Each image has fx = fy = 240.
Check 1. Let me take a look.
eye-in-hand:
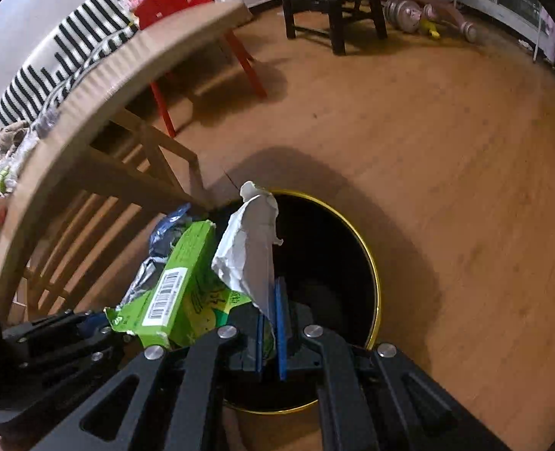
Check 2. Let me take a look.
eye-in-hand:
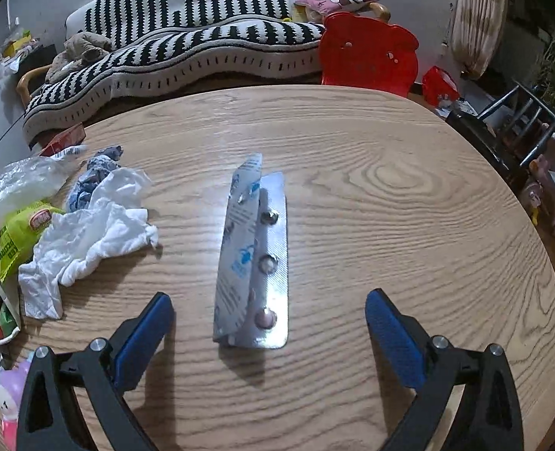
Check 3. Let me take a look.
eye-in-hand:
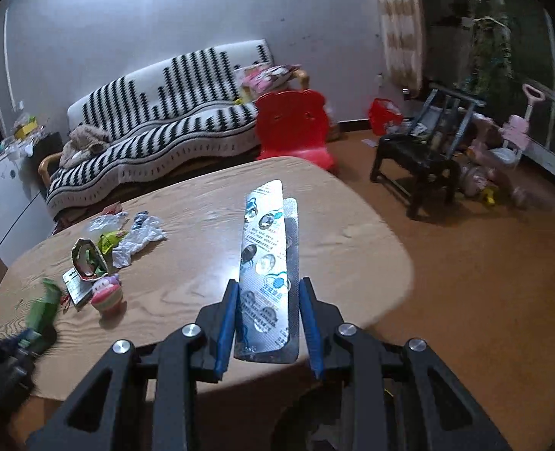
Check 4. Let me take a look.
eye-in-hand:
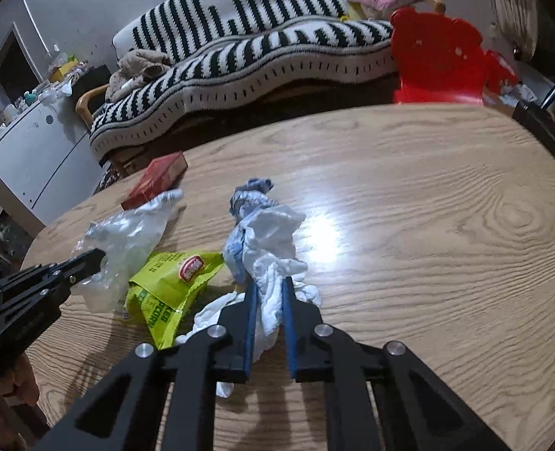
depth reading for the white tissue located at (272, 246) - 5.4 in
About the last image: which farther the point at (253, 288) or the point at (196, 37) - the point at (196, 37)
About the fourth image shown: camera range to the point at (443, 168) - 7.1 in
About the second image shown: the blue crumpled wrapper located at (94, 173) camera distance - 4.9 in
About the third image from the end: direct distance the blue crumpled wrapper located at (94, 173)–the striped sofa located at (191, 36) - 31.5 in
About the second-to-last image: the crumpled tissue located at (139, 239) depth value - 15.7 in
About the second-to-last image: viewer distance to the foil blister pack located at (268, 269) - 4.6 in
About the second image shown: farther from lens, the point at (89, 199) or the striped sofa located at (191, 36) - the striped sofa located at (191, 36)
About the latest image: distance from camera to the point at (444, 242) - 5.6 in
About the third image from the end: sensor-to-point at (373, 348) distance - 4.0 in
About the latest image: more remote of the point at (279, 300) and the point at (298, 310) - the point at (279, 300)
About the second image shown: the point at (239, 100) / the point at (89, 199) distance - 8.1 in
